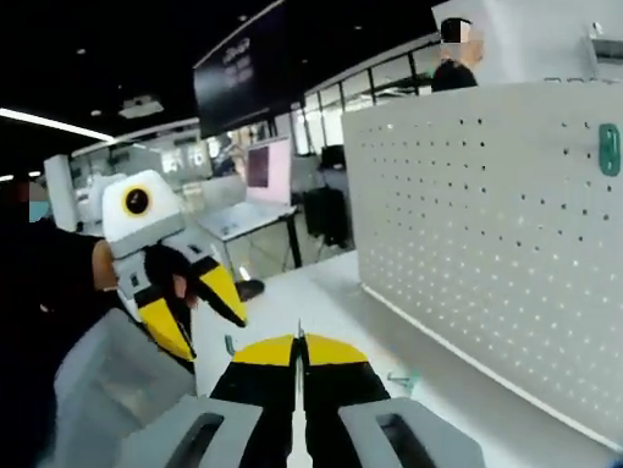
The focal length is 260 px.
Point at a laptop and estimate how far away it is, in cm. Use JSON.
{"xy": [265, 174], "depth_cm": 93.9}
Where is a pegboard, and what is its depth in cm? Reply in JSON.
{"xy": [502, 293], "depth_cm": 22.8}
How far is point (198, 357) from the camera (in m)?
0.391
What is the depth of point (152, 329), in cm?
14.8
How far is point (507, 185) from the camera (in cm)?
20.6
